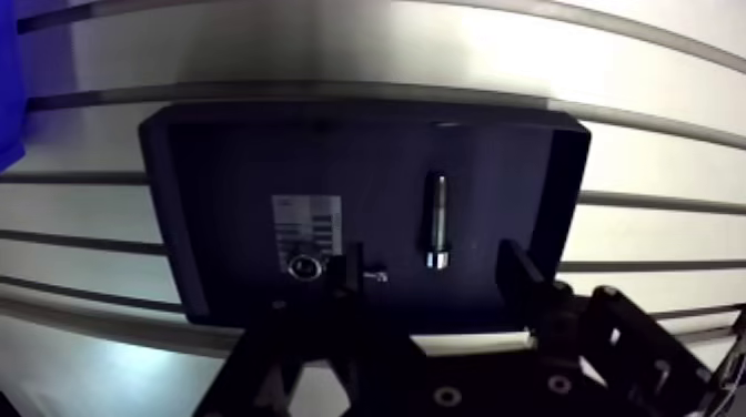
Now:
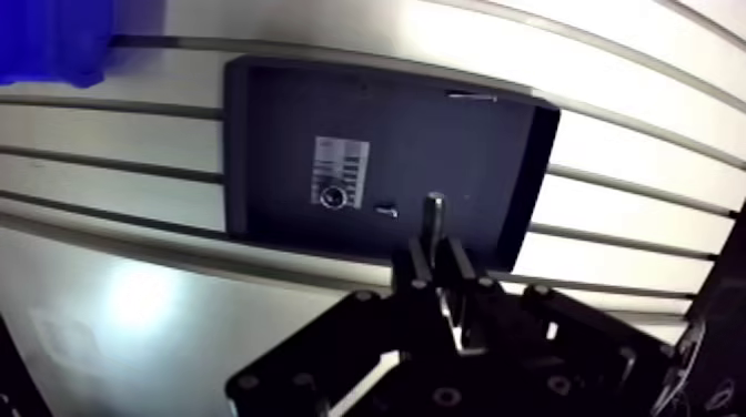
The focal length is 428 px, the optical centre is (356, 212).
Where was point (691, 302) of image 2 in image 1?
[739, 312]
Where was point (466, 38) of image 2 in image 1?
[453, 42]
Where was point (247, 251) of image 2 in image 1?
hidden
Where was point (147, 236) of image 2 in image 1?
[114, 312]
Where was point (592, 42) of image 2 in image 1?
[620, 28]
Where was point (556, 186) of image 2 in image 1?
[590, 217]
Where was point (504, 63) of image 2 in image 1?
[508, 71]
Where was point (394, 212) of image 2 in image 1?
[384, 275]
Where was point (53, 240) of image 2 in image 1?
[24, 319]
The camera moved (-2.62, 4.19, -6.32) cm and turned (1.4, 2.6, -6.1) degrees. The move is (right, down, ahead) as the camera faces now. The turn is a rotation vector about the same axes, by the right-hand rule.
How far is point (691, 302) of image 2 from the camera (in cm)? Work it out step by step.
In image 1: (739, 312)
Lens distortion: too large to triangulate
Depth: about 34.8 cm
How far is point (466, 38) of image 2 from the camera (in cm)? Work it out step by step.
In image 1: (453, 42)
Lens distortion: too large to triangulate
Depth: about 25.1 cm
